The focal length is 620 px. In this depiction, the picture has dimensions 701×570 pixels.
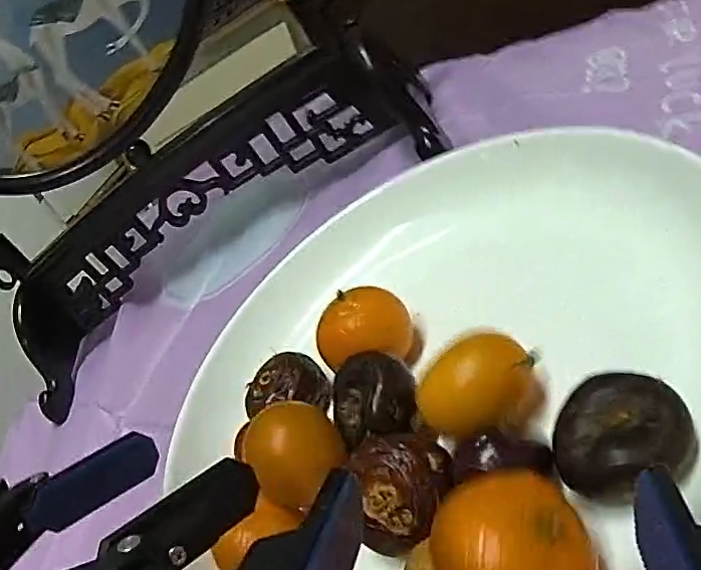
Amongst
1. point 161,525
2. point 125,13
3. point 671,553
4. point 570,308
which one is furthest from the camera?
point 125,13

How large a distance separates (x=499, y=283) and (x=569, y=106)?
156mm

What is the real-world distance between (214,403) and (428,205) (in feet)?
0.47

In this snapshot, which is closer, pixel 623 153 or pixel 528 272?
pixel 623 153

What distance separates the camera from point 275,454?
8.08 inches

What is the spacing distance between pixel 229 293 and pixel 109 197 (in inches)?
5.00

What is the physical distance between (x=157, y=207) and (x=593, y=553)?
413mm

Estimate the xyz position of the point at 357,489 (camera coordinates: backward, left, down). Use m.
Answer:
(-0.117, 0.000, 0.040)

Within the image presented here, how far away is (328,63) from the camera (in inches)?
15.74

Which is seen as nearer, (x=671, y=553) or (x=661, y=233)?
(x=671, y=553)

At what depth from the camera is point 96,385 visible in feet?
1.58

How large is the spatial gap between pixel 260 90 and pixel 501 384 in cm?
29.9

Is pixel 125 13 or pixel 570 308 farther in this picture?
pixel 125 13

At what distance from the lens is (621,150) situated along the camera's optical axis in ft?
0.78

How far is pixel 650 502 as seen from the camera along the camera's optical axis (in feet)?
0.32

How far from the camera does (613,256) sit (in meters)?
0.23

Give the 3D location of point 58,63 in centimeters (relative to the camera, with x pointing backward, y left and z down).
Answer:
(-38.3, 21.4, -15.3)

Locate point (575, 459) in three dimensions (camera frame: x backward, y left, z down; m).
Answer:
(-0.157, -0.061, 0.049)

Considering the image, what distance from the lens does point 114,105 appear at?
408mm

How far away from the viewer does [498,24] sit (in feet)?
3.27

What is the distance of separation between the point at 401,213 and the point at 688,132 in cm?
15.4

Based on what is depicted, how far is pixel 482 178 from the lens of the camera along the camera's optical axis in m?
0.30

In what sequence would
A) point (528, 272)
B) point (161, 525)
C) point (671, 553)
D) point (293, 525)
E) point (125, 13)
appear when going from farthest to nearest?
point (125, 13)
point (528, 272)
point (293, 525)
point (161, 525)
point (671, 553)
